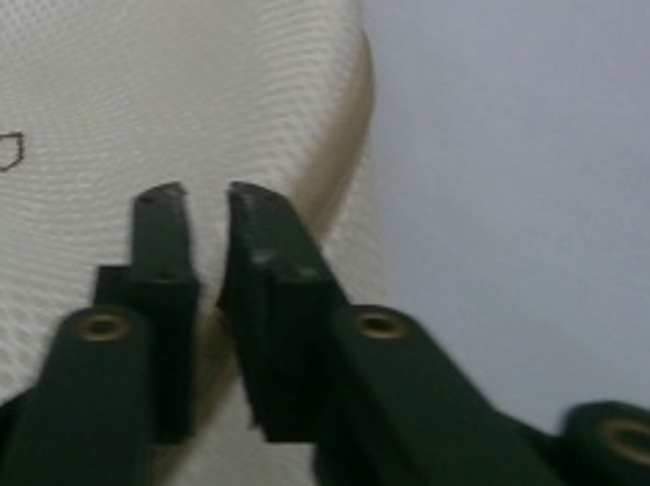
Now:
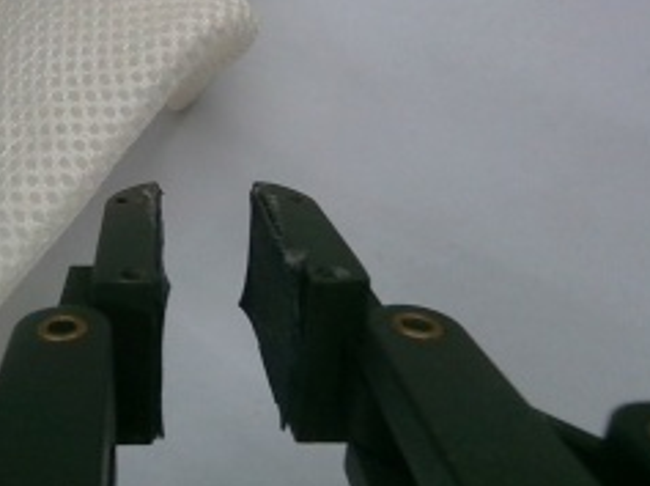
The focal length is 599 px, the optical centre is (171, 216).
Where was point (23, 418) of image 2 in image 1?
on the gripper
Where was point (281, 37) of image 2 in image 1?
[509, 169]
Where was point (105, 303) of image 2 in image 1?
on the gripper
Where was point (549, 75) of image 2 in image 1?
out of view
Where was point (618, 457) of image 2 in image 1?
on the gripper
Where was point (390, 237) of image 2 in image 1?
hidden
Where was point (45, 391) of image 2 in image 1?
on the gripper
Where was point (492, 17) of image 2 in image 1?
out of view
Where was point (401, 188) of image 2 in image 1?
out of view
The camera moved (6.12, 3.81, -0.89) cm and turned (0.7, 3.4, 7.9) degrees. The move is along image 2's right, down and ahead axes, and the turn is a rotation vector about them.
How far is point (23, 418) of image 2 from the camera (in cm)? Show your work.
Same point in image 1: it moves with the camera, so can't triangulate
Depth by eye ≈ 5.6 cm
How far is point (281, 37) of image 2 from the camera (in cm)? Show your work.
Same point in image 1: (509, 169)
Lens distortion: small
With the camera's turn undone = (509, 169) rotated by (-0.7, -3.4, -7.9) degrees = (455, 136)
Disparity in x = 455 - 281 = 174 px
Pixels from centre = 455 - 171 = 284 px
Depth = (focal length × move right - pixels from centre × move ahead) / disparity = (599 × 6.12 - 284 × (-0.89)) / 174 = (3665.88 - (-252.76)) / 174 = 3918.64 / 174 = 22.5 cm
